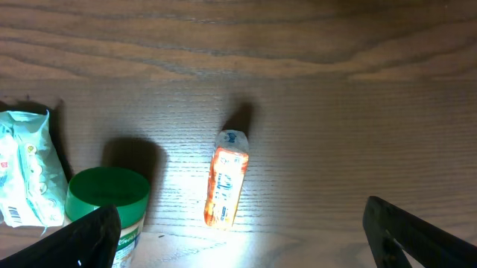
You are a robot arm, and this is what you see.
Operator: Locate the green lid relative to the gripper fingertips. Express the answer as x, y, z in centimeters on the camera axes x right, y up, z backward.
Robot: (-11.6, -1.1, -11.3)
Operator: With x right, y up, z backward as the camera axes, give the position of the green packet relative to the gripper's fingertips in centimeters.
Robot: (-18.6, -0.3, -12.4)
